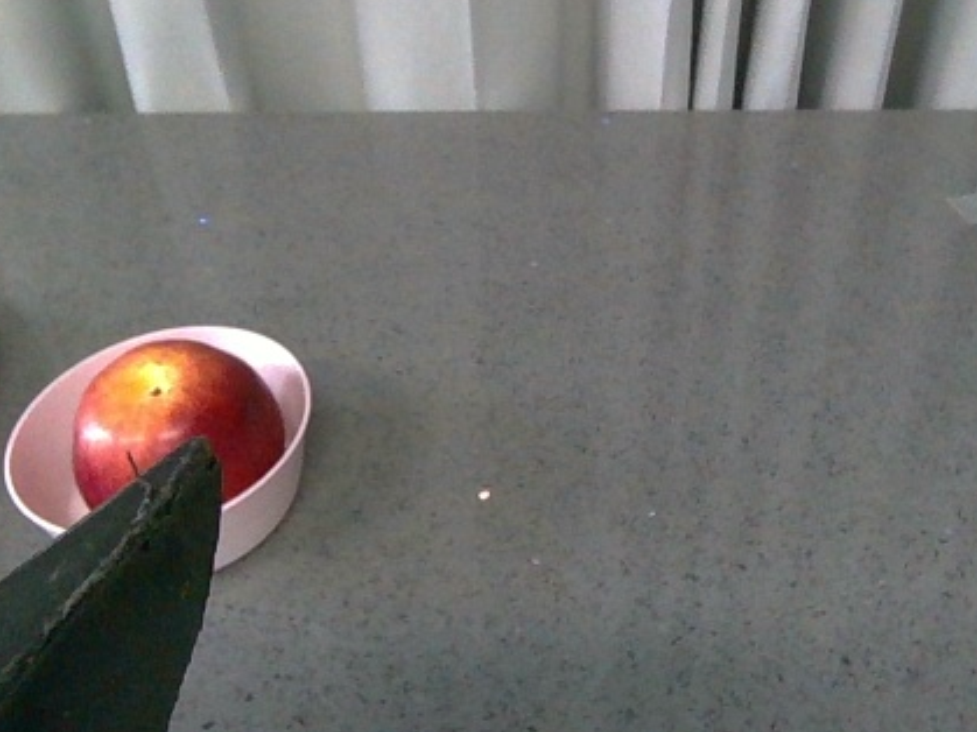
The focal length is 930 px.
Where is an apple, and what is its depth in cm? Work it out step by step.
Pixel: (166, 395)
Edge pixels: (76, 425), (281, 417)
Apparent span = sqrt((281 - 76)**2 + (425 - 417)**2) = 205 px
Real span ~ 7.5 cm
Depth = focal length * real span / apparent span = 930 * 7.5 / 205 = 34.0 cm
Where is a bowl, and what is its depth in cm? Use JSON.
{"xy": [38, 455], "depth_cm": 37.7}
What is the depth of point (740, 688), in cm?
32.4
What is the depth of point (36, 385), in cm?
46.0
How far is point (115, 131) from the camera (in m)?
0.707
